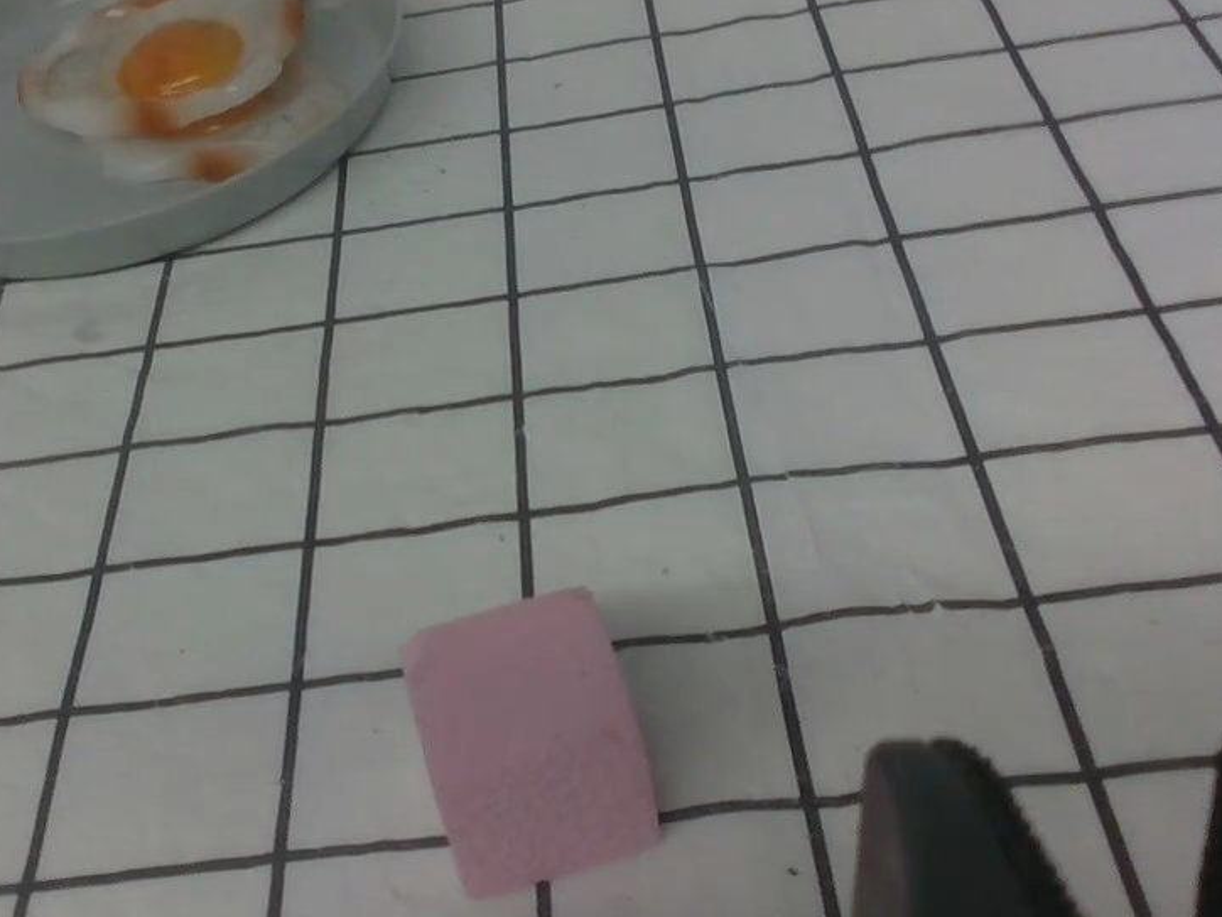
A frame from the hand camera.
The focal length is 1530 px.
1. Teleop here, how wide is the pink block so I can set the jaws?
3.4 cm.
2. How far is the pink block from where the picture was taken?
25.4 cm.
